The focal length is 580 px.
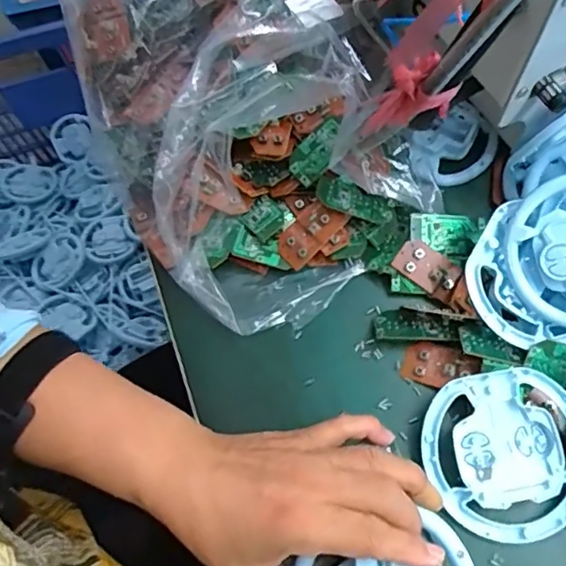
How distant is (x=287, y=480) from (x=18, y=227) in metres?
0.988

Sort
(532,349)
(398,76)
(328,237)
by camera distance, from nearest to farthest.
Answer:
(398,76), (532,349), (328,237)

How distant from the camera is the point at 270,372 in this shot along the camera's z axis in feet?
1.388

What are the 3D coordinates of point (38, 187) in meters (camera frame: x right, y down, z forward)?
(-0.486, -0.192, 1.170)

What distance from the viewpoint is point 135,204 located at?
1.481 ft

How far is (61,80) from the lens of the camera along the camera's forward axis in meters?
1.090

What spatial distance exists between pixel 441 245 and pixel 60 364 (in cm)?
27.1

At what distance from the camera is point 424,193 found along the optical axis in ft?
1.418

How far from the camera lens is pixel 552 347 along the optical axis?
1.266ft

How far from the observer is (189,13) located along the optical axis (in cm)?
45.3

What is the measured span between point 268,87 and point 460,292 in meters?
0.203

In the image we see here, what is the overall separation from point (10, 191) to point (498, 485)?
3.563 feet

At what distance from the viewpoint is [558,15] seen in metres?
0.302

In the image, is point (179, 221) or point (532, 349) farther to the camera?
point (179, 221)

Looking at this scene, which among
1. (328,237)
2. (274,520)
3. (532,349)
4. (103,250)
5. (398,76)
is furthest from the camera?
(103,250)

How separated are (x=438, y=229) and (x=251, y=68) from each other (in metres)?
0.184

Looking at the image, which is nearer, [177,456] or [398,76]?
[398,76]

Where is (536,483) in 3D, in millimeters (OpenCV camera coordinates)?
(161, 126, 371)

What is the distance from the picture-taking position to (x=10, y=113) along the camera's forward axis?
112.4 centimetres

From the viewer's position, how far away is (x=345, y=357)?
16.43 inches

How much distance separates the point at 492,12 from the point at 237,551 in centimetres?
27.9

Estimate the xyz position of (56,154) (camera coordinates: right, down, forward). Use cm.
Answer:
(-47.7, -27.5, 123.0)

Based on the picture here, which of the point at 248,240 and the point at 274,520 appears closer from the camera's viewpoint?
the point at 274,520
